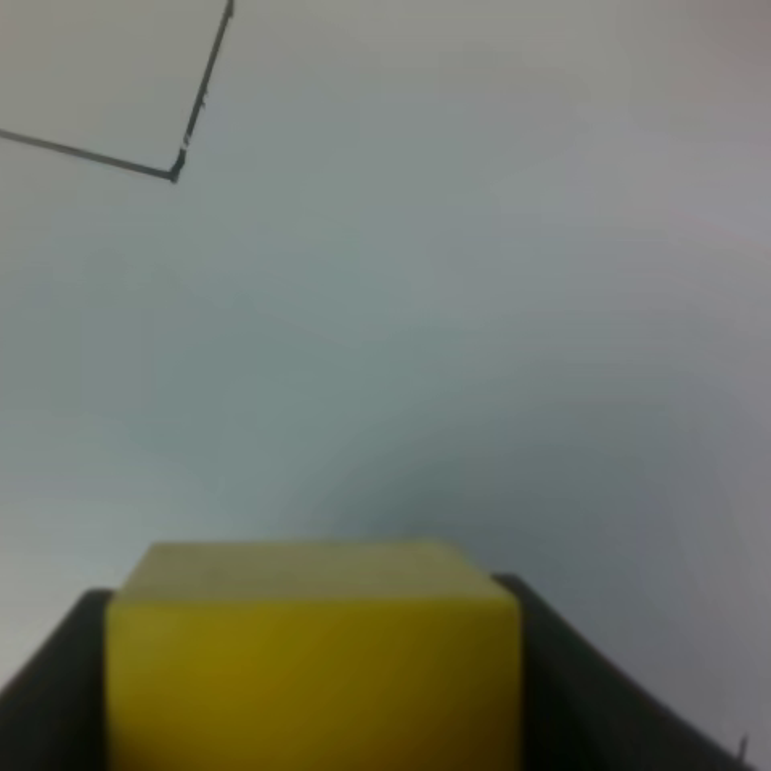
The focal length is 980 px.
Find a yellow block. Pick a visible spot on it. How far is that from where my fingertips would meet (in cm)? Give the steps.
Where the fingertips would meet: at (280, 630), depth ≈ 12.0 cm
Yellow block: at (262, 657), depth ≈ 9.2 cm
Ahead = object depth − fingertip depth = 9.2 − 12.0 = -2.8 cm
Right of the fingertips ≈ -0.2 cm
Down from the fingertips ≈ -0.5 cm
Total distance = √(ahead² + right² + down²) = √((-2.8)² + (-0.2)² + (-0.5)²) = 2.9 cm
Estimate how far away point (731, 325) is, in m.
0.29
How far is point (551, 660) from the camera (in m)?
0.10
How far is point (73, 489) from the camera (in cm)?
28.6
